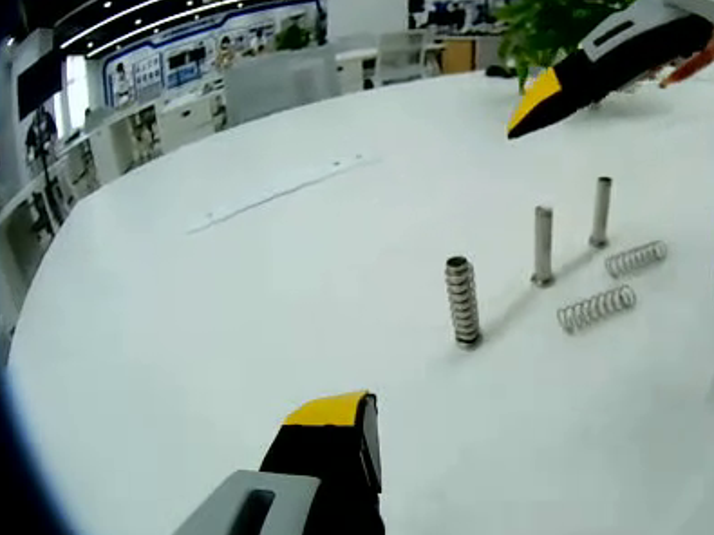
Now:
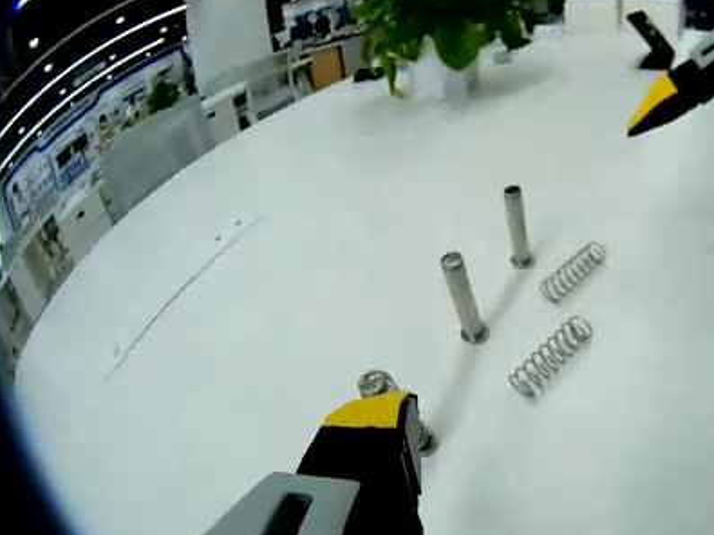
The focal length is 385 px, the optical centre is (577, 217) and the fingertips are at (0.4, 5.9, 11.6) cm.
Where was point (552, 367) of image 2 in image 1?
[595, 316]
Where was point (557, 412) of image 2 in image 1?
[589, 352]
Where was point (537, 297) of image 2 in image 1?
[601, 269]
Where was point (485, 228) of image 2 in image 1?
[574, 203]
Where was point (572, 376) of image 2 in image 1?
[609, 329]
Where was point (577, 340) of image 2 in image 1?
[621, 305]
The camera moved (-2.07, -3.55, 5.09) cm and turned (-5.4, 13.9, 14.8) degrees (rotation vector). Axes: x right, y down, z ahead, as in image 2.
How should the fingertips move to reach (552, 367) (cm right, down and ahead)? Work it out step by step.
In image 1: (595, 316)
Lens distortion: small
With the camera's turn undone = (595, 316) rotated by (5.4, -13.9, -14.8) degrees = (522, 283)
Disparity in y = 283 - 367 = -84 px
Pixels from centre = 283 - 217 = 66 px
Depth = (focal length * move down - pixels from centre * move ahead) / disparity = (385 * (-3.55) - 66 * 5.09) / (-84) = (-1366.75 - 335.94) / (-84) = -1702.69 / (-84) = 20.3 cm
Right of the camera: about -1.4 cm
Down from the camera: about 8.4 cm
Offset = (right, down, depth) - fingertips = (-1.4, 8.4, 20.3) - (0.4, 5.9, 11.6) = (-1.8, 2.5, 8.7) cm
Is that point where the fingertips would close? no
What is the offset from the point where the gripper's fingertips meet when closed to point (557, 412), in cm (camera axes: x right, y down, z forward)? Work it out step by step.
In image 1: (589, 352)
Lens distortion: too large to triangulate
Depth by eye: about 17.2 cm
Right of the camera: about -1.0 cm
Down from the camera: about 9.6 cm
Offset = (right, down, depth) - fingertips = (-1.0, 9.6, 17.2) - (0.4, 5.9, 11.6) = (-1.4, 3.7, 5.6) cm
Is that point where the fingertips would close? no
